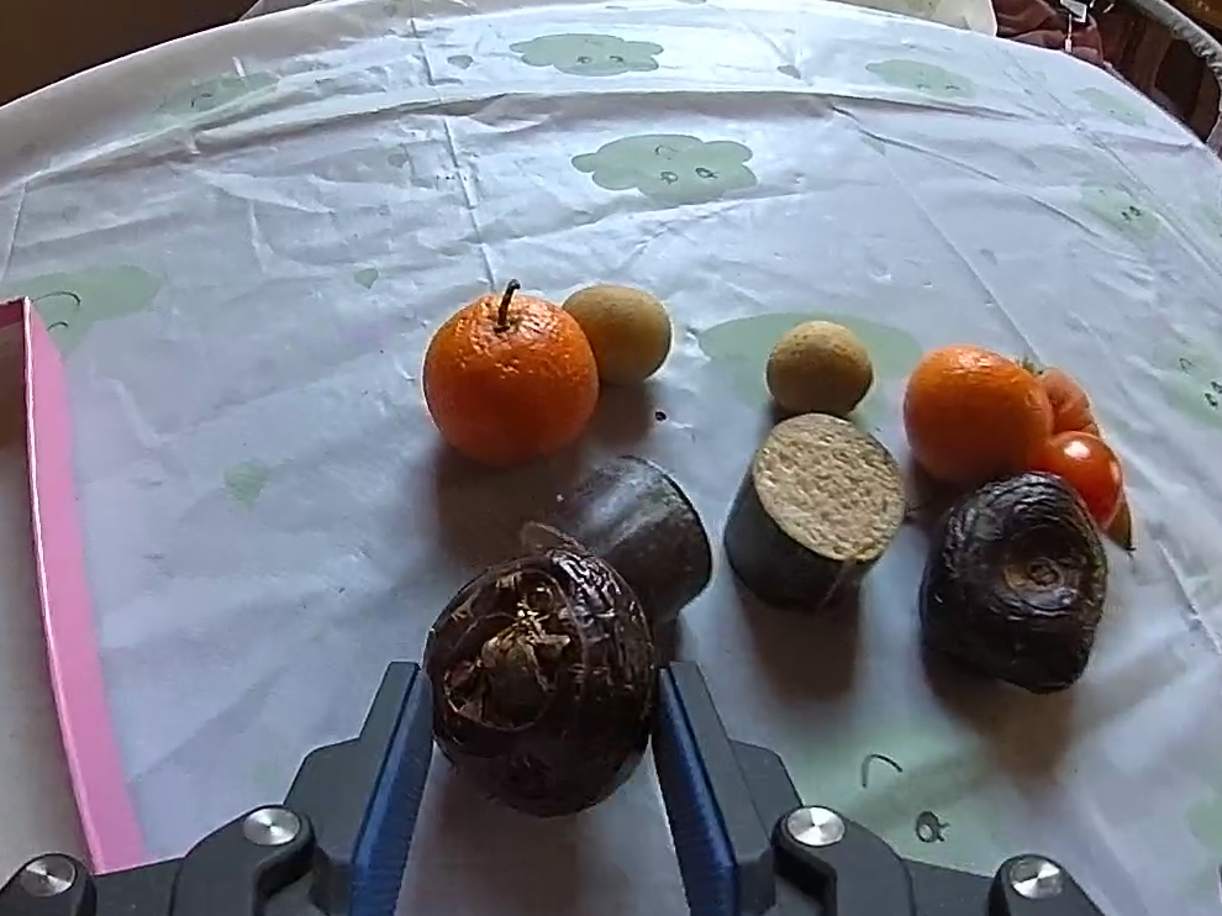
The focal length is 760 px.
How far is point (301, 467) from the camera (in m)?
0.17
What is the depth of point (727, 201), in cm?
23.8
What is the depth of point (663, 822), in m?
0.13
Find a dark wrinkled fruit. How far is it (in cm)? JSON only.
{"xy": [540, 657], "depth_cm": 10.9}
